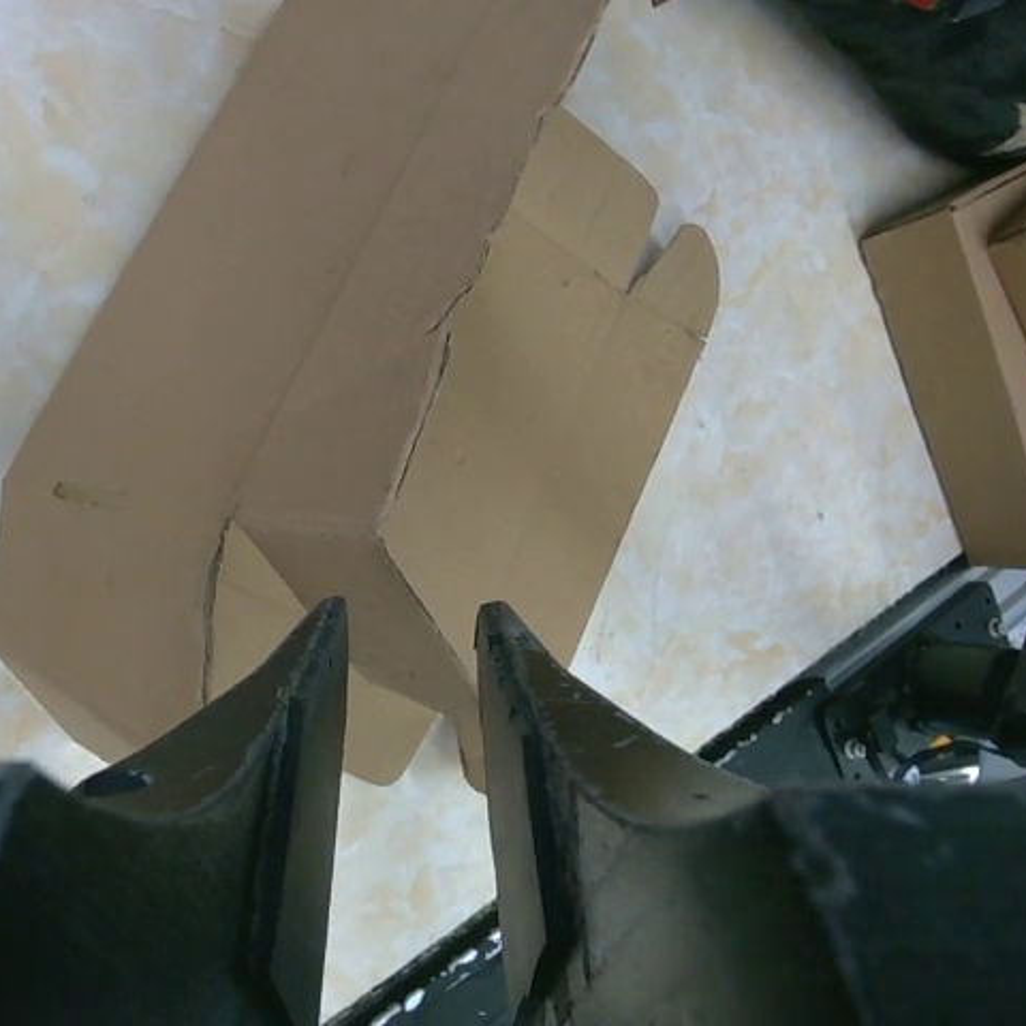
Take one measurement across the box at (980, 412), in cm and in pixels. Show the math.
Real size ≈ 26.7 cm
Endpoints: (961, 192), (994, 565)
Apparent size = √((994 - 961)² + (565 - 192)²) = 374 px
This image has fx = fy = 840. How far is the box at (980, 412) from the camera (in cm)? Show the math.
Distance = focal length · real size / apparent size = 840 · 26.7 / 374 = 60.0 cm
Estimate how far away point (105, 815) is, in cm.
4.2
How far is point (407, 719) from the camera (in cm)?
42.2
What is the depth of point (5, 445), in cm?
35.0
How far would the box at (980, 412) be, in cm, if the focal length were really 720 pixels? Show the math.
Distance = focal length · real size / apparent size = 720 · 26.7 / 374 = 51.4 cm
